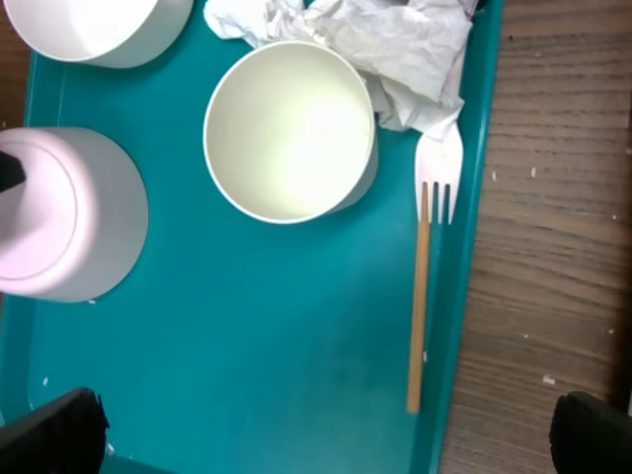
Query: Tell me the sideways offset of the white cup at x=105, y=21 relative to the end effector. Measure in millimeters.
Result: Around 151 mm to the left.
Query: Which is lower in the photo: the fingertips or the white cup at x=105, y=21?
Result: The fingertips are lower in the photo.
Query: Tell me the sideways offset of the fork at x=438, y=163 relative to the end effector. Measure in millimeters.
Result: Around 58 mm to the right.
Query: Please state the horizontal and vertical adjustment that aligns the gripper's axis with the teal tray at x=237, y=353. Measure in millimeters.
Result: Shift 57 mm to the left and 117 mm down.
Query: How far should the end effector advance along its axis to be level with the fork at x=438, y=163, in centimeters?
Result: The fork at x=438, y=163 is 18.0 cm ahead.
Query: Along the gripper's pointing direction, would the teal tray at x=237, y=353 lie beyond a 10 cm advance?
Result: Yep.
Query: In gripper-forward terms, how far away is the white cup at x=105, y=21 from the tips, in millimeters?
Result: Around 279 mm to go.
